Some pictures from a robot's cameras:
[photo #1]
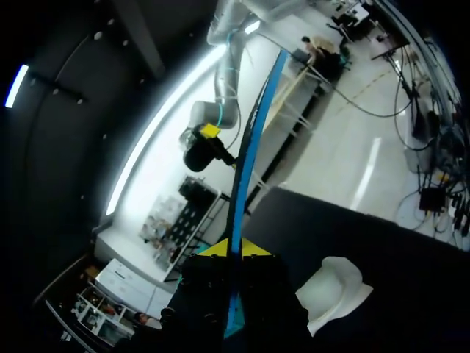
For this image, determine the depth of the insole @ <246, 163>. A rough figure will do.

The picture puts the insole @ <246, 163> at a depth of 0.1 m.

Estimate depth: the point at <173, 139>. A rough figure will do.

The point at <173, 139> is at a depth of 2.8 m.

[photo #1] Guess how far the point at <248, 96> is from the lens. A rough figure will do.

The camera is separated from the point at <248, 96> by 2.9 m.

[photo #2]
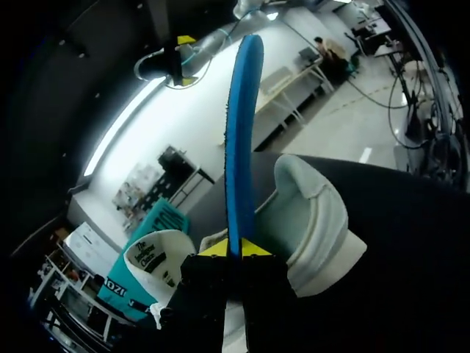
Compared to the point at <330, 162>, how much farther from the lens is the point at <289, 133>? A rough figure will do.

The offset in depth of the point at <289, 133> relative to the point at <330, 162> is 2.5 m.

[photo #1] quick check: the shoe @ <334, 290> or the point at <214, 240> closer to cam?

The shoe @ <334, 290> and the point at <214, 240> differ in depth, and the closer of them is the shoe @ <334, 290>.

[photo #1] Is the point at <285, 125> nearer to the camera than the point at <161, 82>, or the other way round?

Depth-wise, of the point at <161, 82> and the point at <285, 125>, the nearer is the point at <161, 82>.

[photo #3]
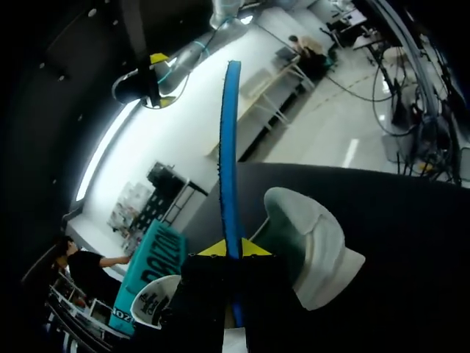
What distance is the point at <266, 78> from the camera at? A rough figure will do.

The depth of the point at <266, 78> is 3.0 m.

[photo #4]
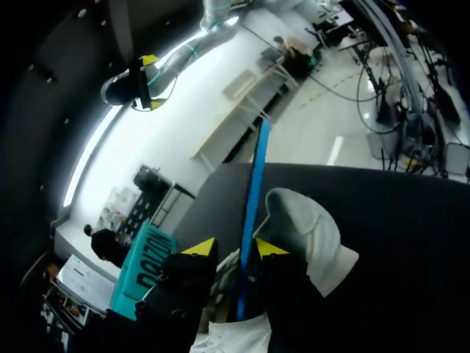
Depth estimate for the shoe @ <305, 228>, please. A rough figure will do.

From the lens, the shoe @ <305, 228> is about 0.1 m away.

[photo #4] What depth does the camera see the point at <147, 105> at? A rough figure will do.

Looking through the camera, the point at <147, 105> is about 0.3 m away.

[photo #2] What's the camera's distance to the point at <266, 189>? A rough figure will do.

The camera depth at the point at <266, 189> is 0.4 m.

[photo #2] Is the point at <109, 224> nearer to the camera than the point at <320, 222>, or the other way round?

From the camera's viewpoint, the closer of the point at <320, 222> and the point at <109, 224> is the point at <320, 222>.

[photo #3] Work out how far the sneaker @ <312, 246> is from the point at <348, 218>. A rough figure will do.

The 3D distance between the sneaker @ <312, 246> and the point at <348, 218> comes to 0.1 m.

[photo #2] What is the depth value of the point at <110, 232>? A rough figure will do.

The point at <110, 232> is at a depth of 2.3 m.

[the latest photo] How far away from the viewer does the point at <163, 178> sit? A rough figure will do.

The depth of the point at <163, 178> is 2.4 m.

